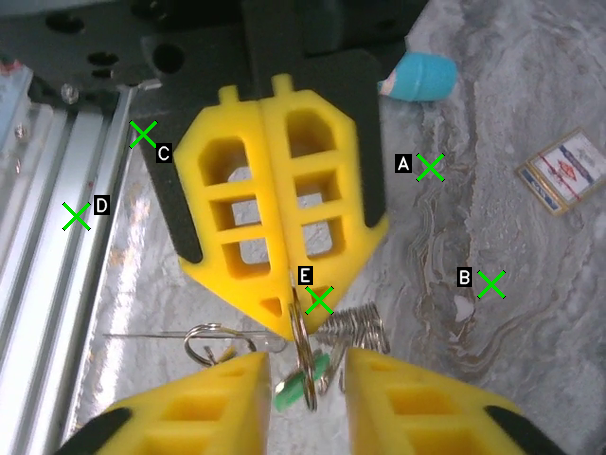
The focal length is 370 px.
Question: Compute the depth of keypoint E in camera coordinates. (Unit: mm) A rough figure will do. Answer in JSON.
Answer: {"answer_mm": 95}

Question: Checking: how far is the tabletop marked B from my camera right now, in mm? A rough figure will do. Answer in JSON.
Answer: {"answer_mm": 322}

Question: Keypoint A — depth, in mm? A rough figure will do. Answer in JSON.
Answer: {"answer_mm": 355}

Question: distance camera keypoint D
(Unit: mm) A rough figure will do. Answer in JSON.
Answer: {"answer_mm": 293}

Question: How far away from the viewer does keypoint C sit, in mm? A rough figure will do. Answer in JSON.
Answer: {"answer_mm": 76}

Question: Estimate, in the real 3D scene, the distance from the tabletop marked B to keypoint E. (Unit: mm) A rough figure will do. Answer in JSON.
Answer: {"answer_mm": 280}

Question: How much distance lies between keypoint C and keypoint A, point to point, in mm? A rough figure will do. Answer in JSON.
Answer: {"answer_mm": 321}

